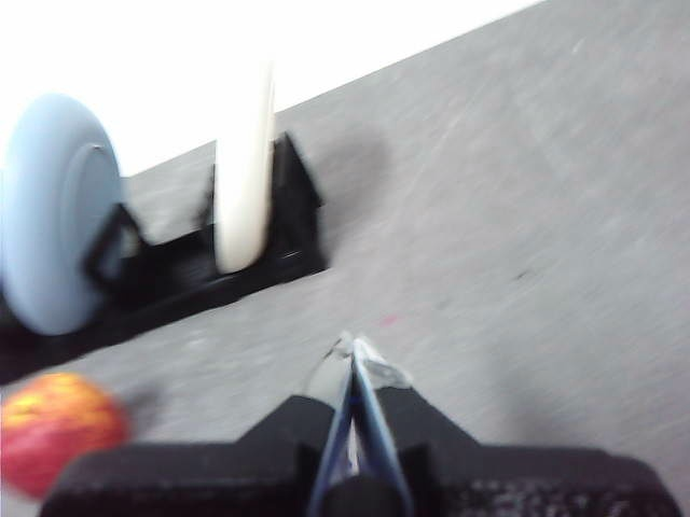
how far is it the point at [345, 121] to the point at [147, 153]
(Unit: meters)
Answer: 0.348 meters
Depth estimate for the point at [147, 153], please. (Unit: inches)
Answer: 30.3 inches
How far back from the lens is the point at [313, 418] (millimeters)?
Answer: 87 millimeters
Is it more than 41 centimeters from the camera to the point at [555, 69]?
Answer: Yes
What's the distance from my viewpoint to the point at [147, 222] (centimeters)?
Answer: 60.4 centimeters
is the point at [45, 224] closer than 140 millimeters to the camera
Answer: No
